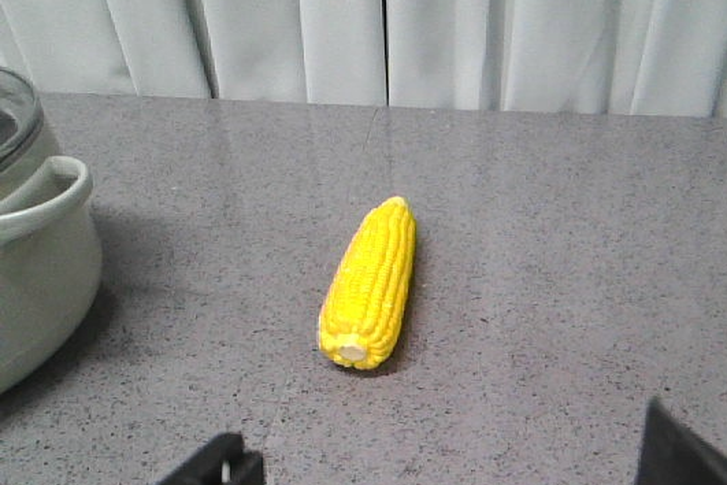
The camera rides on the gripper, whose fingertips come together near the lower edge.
### Can you see if the yellow corn is left of the fingertips?
yes

### gripper has to go right for the pot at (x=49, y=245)?
no

